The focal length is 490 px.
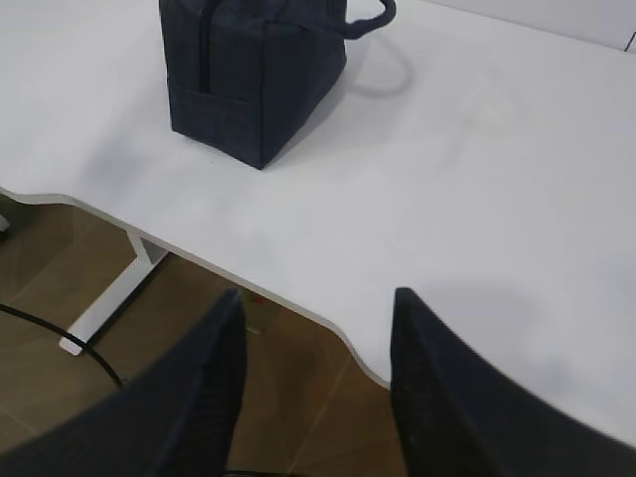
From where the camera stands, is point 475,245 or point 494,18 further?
point 494,18

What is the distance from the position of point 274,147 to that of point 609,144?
378 mm

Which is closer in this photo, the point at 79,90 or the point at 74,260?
the point at 79,90

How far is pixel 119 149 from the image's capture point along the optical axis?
556 mm

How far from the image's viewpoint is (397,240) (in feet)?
1.54

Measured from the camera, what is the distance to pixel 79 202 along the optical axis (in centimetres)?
51.0

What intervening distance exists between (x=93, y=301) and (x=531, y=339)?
1.19m

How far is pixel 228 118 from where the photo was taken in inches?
20.14

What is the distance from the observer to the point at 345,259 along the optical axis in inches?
17.90

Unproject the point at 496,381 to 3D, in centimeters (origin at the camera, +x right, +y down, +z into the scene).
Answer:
(2.8, 2.6, 7.9)

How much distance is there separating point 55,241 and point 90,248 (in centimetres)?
11.5

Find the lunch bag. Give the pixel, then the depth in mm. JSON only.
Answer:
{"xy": [247, 75], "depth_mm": 461}

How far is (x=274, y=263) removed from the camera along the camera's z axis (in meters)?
0.45

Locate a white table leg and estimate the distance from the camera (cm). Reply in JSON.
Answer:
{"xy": [104, 298], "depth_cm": 126.4}

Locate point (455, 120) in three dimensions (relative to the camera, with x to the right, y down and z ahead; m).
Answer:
(0.162, -0.120, 0.586)

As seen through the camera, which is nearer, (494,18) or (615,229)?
(615,229)

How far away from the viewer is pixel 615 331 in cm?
40.5

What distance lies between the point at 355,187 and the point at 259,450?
31.45 inches

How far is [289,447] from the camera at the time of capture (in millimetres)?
1081
